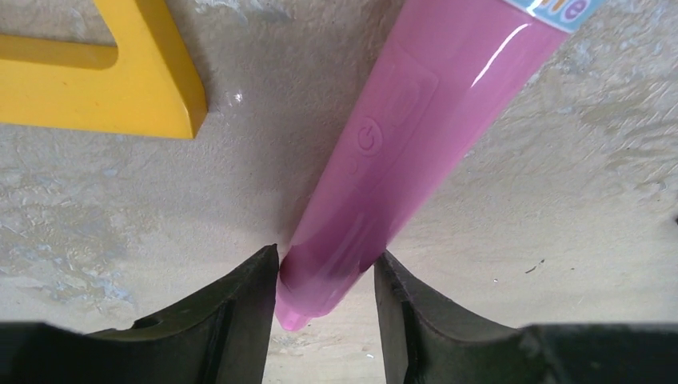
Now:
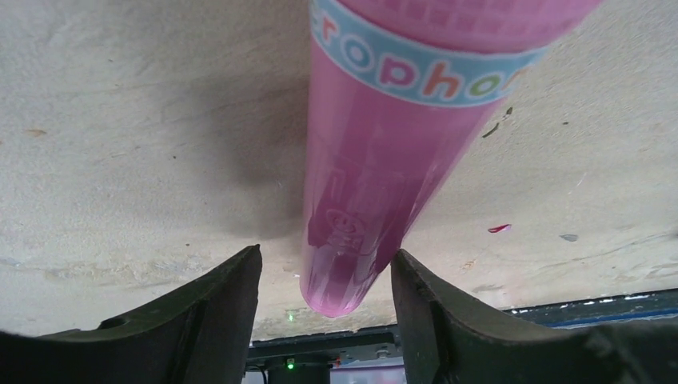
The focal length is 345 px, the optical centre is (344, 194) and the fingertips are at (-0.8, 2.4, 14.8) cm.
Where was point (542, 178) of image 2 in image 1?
[556, 297]
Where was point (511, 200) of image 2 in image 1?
[535, 310]
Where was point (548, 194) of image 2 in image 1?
[559, 307]
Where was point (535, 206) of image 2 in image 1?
[550, 314]
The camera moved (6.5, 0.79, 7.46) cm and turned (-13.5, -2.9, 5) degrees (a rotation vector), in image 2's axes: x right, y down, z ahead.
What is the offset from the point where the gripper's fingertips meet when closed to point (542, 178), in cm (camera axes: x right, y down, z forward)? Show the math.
In image 1: (556, 297)
Lens distortion: small, but the parallax is too slight for a reliable depth
Estimated depth ≈ 13.2 cm
Right of the camera ≈ 7.7 cm
Down from the camera ≈ -0.7 cm
Offset = (right, down, depth) - fingertips = (7.7, -0.7, 13.2) - (-0.8, 2.4, 14.8) = (8.5, -3.1, -1.6) cm
Is that point where the fingertips would close? no
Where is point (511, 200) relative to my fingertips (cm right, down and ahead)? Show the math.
In image 1: (535, 310)
Lens distortion: small
With the camera's turn undone = (535, 310) rotated by (13.5, 2.9, -5) degrees = (555, 210)
Parallax in x = 555 - 511 = 44 px
Pixels from centre = 555 - 344 = 211 px
Depth = (focal length × move right - pixels from centre × move ahead) / parallax = (345 × 6.5 - 211 × 7.46) / 44 = (2242.5 - 1574.06) / 44 = 668.44 / 44 = 15.2 cm
Right of the camera = (x - centre x) × depth / focal length = (511 - 344) × 15.2 / 345 = 7.4 cm
Down from the camera = (y - centre y) × depth / focal length = (200 - 194) × 15.2 / 345 = 0.3 cm
Offset = (right, down, depth) - fingertips = (7.4, 0.3, 15.2) - (-0.8, 2.4, 14.8) = (8.2, -2.1, 0.4) cm
Is that point where the fingertips would close? no
